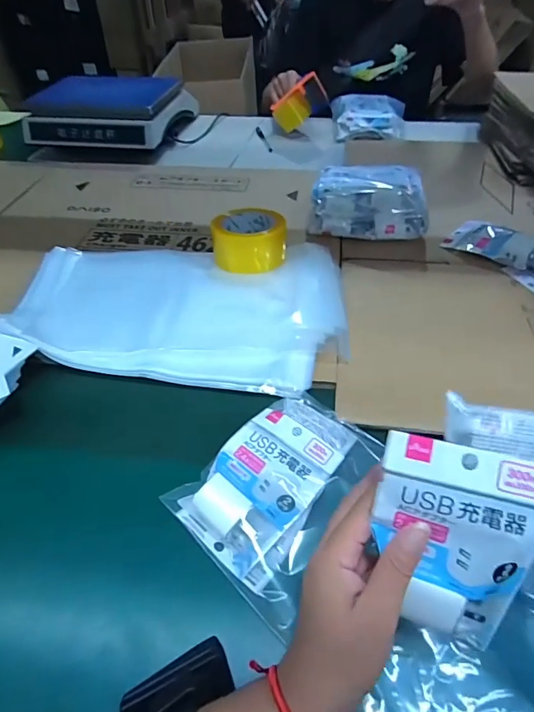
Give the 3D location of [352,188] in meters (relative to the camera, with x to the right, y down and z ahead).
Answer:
(0.137, -0.270, 0.669)

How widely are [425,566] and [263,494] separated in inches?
6.06

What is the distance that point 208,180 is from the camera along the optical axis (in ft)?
2.78

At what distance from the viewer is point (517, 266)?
2.035ft

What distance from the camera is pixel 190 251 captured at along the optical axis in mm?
668

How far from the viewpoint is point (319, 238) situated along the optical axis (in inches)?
27.28

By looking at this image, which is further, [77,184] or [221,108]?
[221,108]

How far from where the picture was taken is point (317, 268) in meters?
0.60

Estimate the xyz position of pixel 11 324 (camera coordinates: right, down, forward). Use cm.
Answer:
(-30.8, -3.8, 50.2)

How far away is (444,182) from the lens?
0.84 m

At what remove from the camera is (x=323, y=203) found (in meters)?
0.66

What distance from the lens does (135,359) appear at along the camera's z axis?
48.8 centimetres

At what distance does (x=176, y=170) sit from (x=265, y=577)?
32.48 inches

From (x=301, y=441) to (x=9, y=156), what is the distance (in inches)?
44.03

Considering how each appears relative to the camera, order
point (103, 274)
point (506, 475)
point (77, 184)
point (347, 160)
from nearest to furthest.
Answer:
point (506, 475), point (103, 274), point (77, 184), point (347, 160)

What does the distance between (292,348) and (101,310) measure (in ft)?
0.85

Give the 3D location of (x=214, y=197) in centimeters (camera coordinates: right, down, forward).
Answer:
(-10.0, -30.0, 79.0)

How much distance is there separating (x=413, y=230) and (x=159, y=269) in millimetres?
397

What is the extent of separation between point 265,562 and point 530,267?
22.27 inches

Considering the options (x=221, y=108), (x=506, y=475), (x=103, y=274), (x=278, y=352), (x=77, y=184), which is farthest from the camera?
(x=221, y=108)

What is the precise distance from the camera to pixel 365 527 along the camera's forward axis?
0.885ft

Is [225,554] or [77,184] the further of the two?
[77,184]

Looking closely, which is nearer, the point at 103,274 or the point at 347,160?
the point at 103,274
